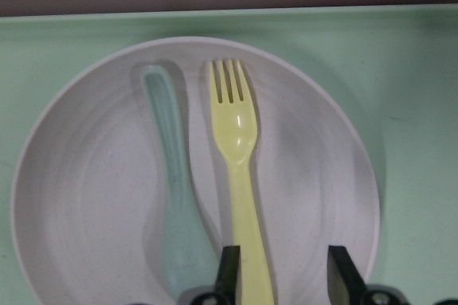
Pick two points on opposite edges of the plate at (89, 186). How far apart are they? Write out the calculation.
Physical span ≈ 18.9 cm
Edges: (14, 181), (374, 181)
Span in pixels = 374 − 14 = 360 px
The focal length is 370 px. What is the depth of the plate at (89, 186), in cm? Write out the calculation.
Depth = focal length × physical span ÷ span in pixels = 370 × 18.9 ÷ 360 = 19.4 cm
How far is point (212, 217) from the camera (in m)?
0.22
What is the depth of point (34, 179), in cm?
20.0
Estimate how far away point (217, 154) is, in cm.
21.7
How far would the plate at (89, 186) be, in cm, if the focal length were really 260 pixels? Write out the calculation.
Depth = focal length × physical span ÷ span in pixels = 260 × 18.9 ÷ 360 = 13.7 cm
